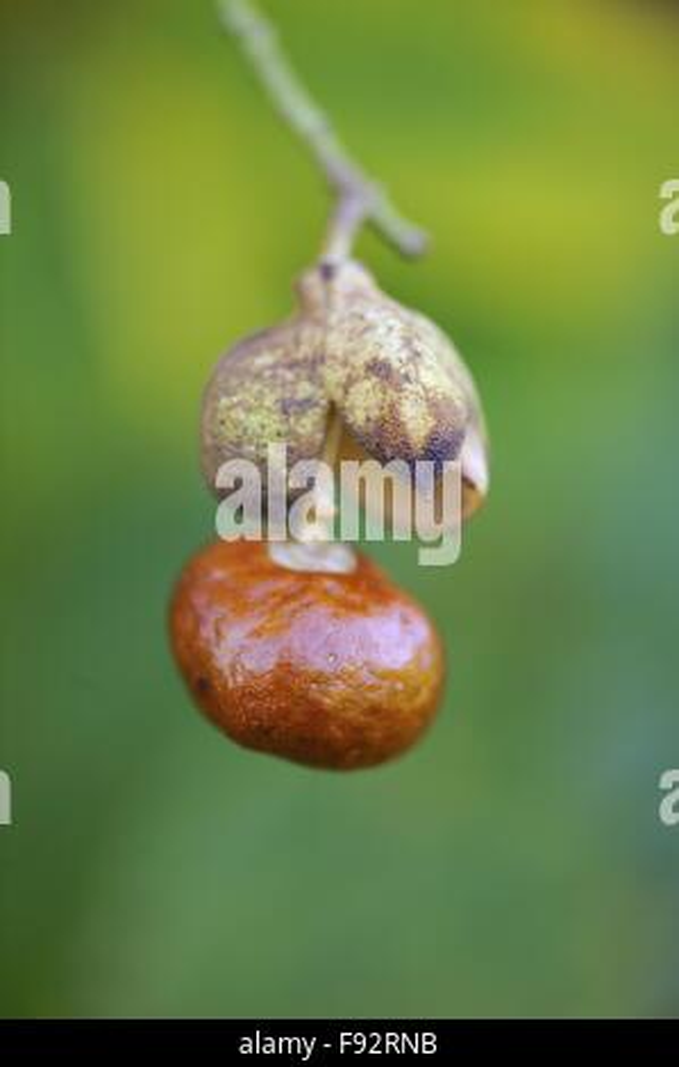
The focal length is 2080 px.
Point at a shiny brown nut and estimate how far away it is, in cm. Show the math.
Location: (305, 657)
Opposite edges: (173, 602), (434, 711)
Span in pixels = sqrt((434 - 173)^2 + (711 - 602)^2) = 283 px
Physical span: about 2.8 cm
Distance from the camera = focal length * physical span / span in pixels = 2080 * 2.8 / 283 = 20.6 cm
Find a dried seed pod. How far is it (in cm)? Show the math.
Location: (348, 380)
Opposite edges: (214, 373), (478, 398)
Span in pixels = sqrt((478 - 214)^2 + (398 - 373)^2) = 265 px
Physical span: about 2.5 cm
Distance from the camera = focal length * physical span / span in pixels = 2080 * 2.5 / 265 = 19.6 cm
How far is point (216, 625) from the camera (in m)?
0.210
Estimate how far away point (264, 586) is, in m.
0.210
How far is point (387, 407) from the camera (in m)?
0.196
